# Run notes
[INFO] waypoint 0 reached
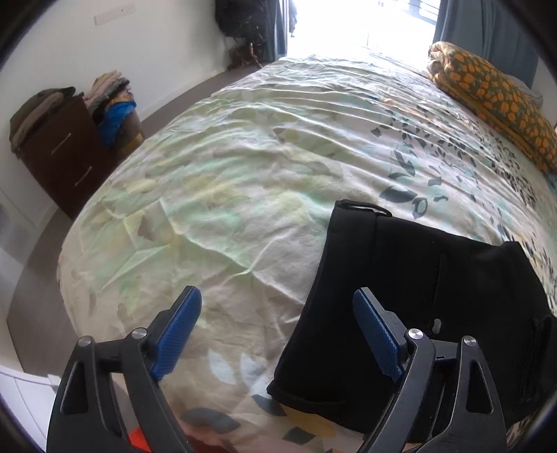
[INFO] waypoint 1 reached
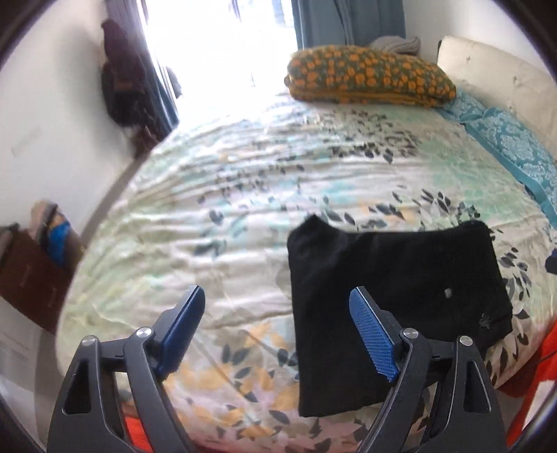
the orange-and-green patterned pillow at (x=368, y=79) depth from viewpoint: 30 inches
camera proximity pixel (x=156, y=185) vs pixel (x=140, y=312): pixel (x=140, y=312)
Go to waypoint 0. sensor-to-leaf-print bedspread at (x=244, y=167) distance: 10 inches
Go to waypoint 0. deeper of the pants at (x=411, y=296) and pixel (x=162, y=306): pixel (x=162, y=306)
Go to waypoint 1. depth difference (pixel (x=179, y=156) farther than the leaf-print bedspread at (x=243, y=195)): 9 inches
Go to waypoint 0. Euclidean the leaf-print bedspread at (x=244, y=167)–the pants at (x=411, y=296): 9 inches
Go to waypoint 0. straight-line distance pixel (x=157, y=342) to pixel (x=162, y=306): 5 inches
